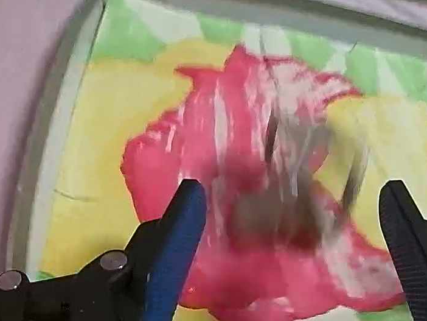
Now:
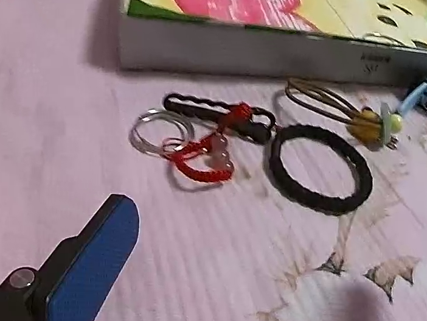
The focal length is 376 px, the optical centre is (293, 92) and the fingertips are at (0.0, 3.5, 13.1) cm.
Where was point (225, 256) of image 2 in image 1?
out of view
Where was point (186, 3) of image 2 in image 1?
[142, 183]
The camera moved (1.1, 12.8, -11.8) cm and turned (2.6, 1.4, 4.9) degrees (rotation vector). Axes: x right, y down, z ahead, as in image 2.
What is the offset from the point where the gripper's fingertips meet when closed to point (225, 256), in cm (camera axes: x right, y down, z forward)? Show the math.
Same point in image 1: out of view, so can't triangulate
Depth ≈ 11.9 cm
Right of the camera ≈ -2.3 cm
Down from the camera ≈ 5.6 cm
Offset = (right, down, depth) - fingertips = (-2.3, 5.6, 11.9) - (0.0, 3.5, 13.1) = (-2.3, 2.1, -1.2) cm
Between the fingers? no
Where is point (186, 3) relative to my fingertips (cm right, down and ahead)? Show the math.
Same point in image 1: (142, 183)
Lens distortion: large, but it has little effect on this depth
With the camera's turn undone = (142, 183) rotated by (-2.6, -1.4, -4.9) degrees = (138, 216)
Disparity in y = 216 - 3 = 213 px
Pixels from centre = 216 - 92 = 124 px
Depth = (focal length * move down - pixels from centre * move ahead) / disparity = (376 * 12.8 - 124 * (-11.8)) / 213 = (4812.8 - (-1463.2)) / 213 = 6276 / 213 = 29.5 cm
Right of the camera ≈ -8.8 cm
Down from the camera ≈ -7.3 cm
Offset = (right, down, depth) - fingertips = (-8.8, -7.3, 29.5) - (0.0, 3.5, 13.1) = (-8.8, -10.8, 16.4) cm
Between the fingers? no
